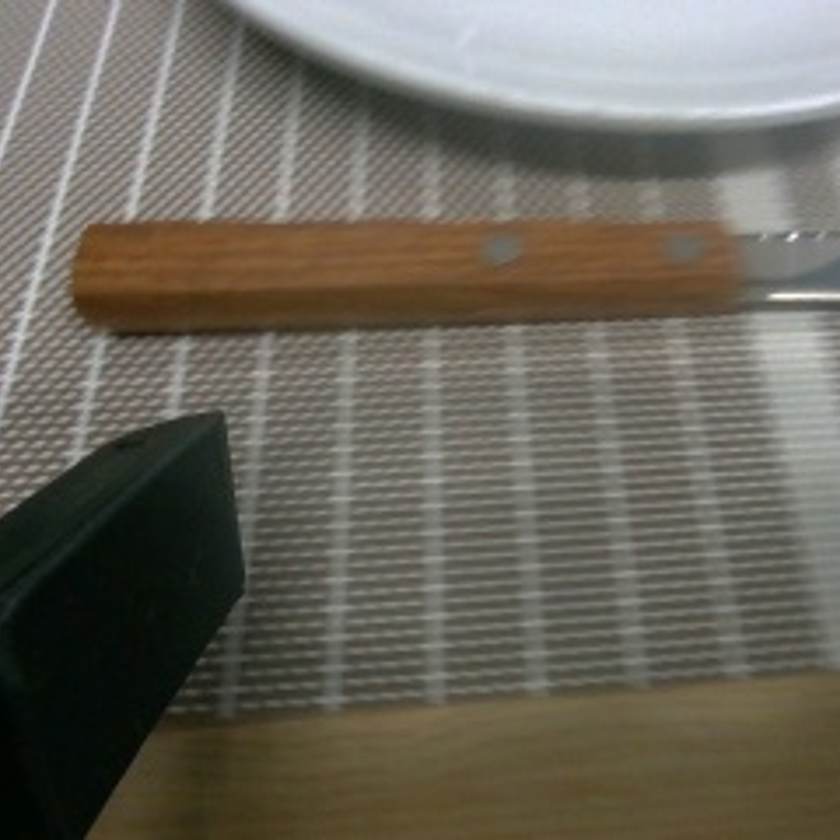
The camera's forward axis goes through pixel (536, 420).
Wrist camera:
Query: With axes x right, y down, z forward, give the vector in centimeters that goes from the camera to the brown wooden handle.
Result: (-5.4, -2.1, 11.0)
